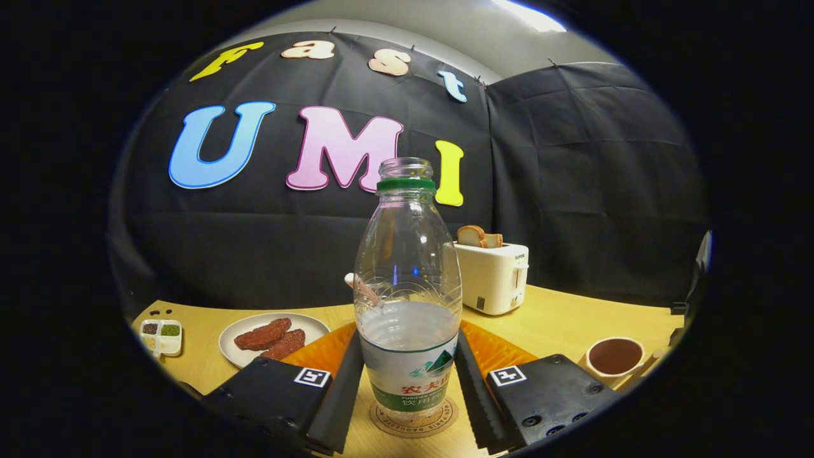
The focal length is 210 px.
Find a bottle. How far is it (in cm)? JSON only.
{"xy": [407, 299], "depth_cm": 9.6}
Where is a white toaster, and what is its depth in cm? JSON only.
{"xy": [493, 277], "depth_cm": 38.3}
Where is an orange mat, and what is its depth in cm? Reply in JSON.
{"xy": [502, 350], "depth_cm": 9.2}
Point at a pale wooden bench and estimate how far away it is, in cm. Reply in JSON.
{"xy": [559, 324], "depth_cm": 31.6}
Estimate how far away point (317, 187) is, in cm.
46.3
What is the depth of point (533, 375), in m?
0.058
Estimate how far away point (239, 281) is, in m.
0.349
